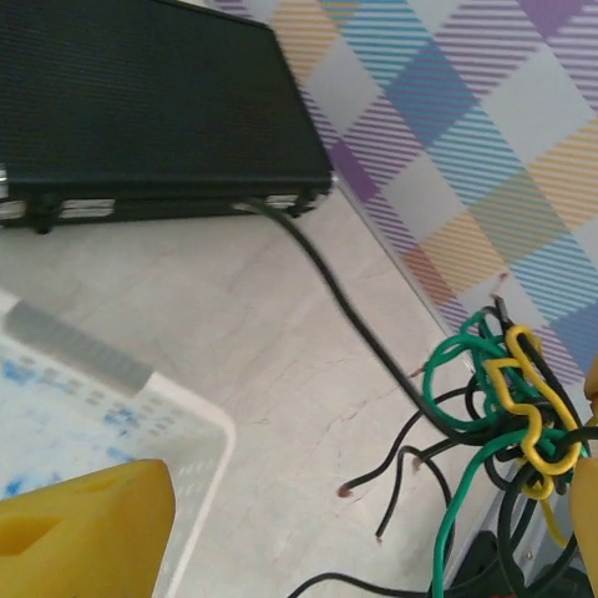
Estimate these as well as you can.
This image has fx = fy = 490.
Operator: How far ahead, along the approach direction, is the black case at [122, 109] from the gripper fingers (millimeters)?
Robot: Close to 331 millimeters.
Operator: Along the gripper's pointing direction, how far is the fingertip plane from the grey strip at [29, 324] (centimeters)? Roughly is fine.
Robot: Estimated 16 centimeters.
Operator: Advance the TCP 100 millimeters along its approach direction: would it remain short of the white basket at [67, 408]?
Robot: Yep.
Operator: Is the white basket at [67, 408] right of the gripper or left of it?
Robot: For the white basket at [67, 408], it's left.
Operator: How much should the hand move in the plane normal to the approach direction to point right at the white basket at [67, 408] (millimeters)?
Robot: You'd move 202 millimeters to the left and 136 millimeters down.
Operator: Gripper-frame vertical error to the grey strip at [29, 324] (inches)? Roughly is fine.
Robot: In the gripper's own frame, the vertical correction needed to align with the grey strip at [29, 324] is 2 inches down.
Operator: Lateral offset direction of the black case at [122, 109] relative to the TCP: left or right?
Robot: Looks like left.
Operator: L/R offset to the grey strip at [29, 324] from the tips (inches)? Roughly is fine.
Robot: About 7 inches to the left, I think.
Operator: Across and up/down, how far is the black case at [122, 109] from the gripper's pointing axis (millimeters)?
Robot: Aligning the claw with the black case at [122, 109] in the gripper's own frame takes 187 millimeters to the left and 41 millimeters up.
